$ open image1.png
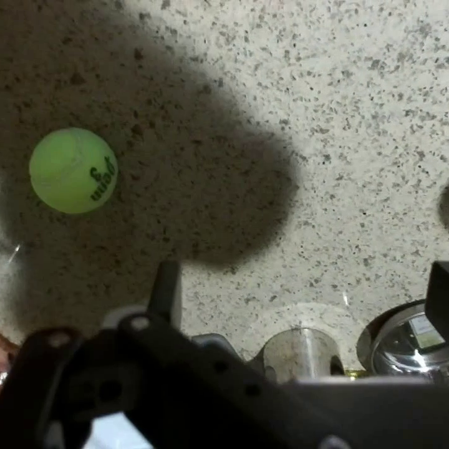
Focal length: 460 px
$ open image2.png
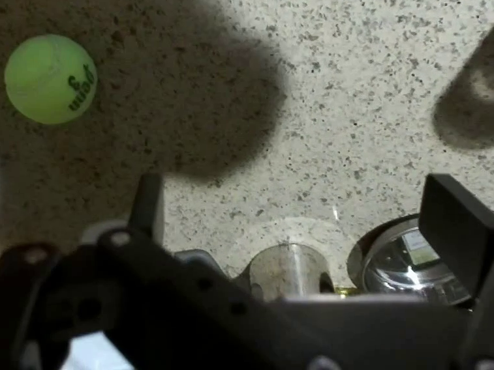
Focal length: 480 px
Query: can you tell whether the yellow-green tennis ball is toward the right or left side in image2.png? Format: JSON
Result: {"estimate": "left"}
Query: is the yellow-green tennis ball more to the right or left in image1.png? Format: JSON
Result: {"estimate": "left"}
